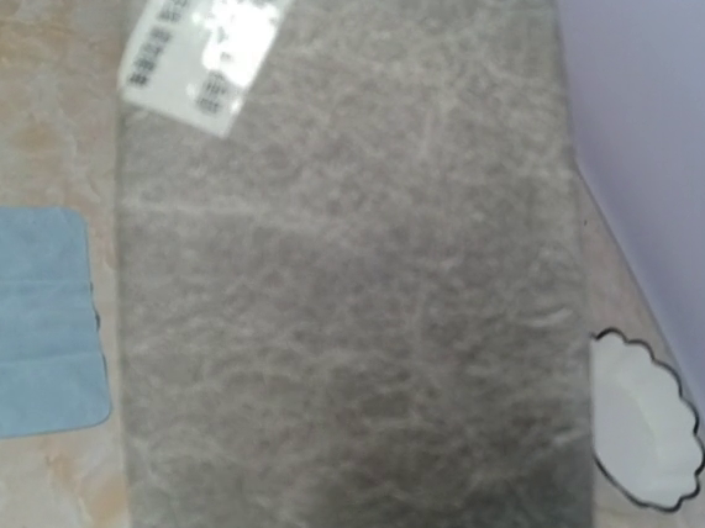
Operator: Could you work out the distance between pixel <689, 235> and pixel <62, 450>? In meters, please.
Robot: about 0.578 m
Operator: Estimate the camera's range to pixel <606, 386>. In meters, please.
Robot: about 0.475 m
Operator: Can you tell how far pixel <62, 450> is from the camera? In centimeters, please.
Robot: about 28.5 cm
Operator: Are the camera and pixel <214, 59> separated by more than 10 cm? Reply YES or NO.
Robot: NO
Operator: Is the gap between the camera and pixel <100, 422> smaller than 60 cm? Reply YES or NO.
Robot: YES
